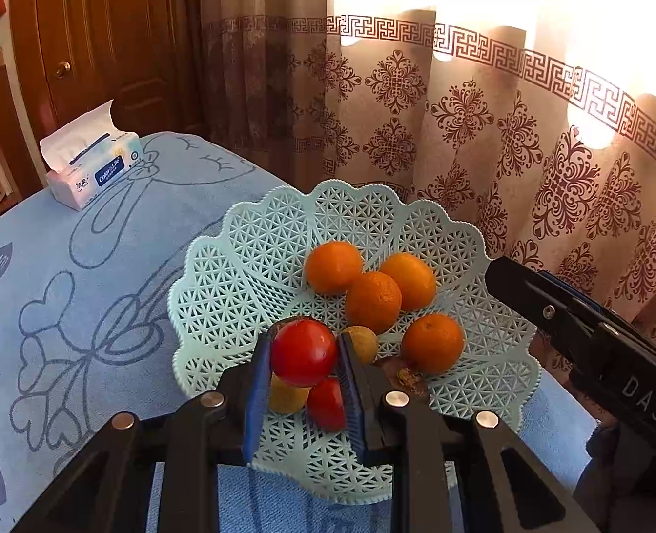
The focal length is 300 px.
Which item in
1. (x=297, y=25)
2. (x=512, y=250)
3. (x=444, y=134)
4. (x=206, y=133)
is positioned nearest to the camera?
(x=512, y=250)

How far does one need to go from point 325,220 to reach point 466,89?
1.135 feet

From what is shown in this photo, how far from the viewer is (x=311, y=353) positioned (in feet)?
0.35

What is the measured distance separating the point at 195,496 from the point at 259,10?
0.95 meters

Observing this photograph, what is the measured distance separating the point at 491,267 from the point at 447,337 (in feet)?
0.19

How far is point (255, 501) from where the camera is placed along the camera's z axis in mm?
121

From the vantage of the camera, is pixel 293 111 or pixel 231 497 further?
pixel 293 111

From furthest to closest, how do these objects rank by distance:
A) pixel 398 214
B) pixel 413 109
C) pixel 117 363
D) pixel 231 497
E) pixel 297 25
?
pixel 297 25, pixel 413 109, pixel 398 214, pixel 117 363, pixel 231 497

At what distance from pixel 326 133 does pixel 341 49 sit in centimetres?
26.4

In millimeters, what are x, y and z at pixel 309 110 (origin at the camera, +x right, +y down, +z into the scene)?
(-49, -479, 836)

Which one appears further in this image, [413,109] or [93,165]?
[413,109]

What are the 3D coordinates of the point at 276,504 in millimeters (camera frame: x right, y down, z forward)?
(-24, 126, 120)

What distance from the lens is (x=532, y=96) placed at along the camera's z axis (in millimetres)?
296

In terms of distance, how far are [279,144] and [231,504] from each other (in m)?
0.98

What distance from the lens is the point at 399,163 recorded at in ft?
2.27

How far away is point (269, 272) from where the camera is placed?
21.3cm

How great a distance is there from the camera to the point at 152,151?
36.9 cm

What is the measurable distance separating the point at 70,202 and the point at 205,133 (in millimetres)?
1049

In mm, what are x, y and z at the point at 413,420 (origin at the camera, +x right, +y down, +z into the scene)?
(23, 40, 70)

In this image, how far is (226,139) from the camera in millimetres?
946

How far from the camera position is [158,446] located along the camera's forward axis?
0.199ft

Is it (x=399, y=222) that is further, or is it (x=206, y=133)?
(x=206, y=133)

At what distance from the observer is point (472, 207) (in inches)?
21.75
